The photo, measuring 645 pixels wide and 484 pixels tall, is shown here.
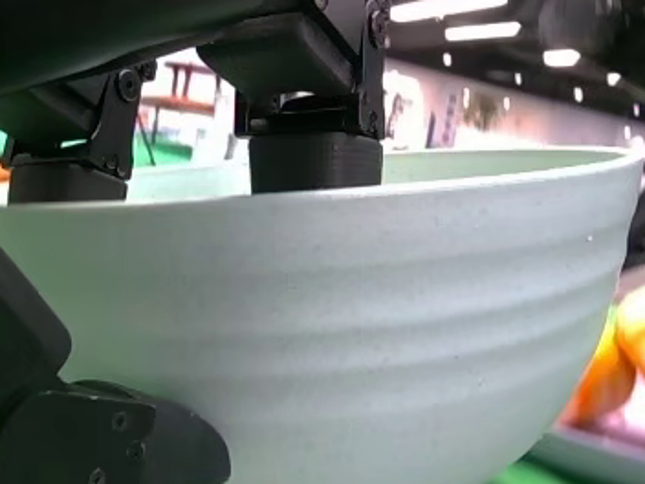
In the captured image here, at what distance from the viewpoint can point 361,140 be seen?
12.1 cm

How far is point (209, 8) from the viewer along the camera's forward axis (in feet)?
0.227

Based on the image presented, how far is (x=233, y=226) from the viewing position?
99 millimetres

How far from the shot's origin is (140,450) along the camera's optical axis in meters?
0.091

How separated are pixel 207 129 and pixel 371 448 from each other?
102.6 centimetres

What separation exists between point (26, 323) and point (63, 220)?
32 millimetres

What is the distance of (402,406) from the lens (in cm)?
11.7

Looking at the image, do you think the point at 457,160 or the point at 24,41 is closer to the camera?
the point at 24,41

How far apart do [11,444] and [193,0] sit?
0.049 m

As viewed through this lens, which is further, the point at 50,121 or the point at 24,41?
the point at 50,121

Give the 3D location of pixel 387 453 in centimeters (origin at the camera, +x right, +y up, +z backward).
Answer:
(1.1, -3.5, -12.1)

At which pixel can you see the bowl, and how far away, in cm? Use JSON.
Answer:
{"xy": [365, 345], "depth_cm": 10.8}

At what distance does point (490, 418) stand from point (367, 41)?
0.220 feet

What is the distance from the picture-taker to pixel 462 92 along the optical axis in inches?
244.95

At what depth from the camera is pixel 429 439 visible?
0.122 m

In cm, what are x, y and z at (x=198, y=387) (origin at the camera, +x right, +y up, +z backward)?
(-1.9, -2.2, -10.9)

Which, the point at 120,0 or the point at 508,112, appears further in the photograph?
the point at 508,112

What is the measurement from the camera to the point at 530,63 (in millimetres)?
6311
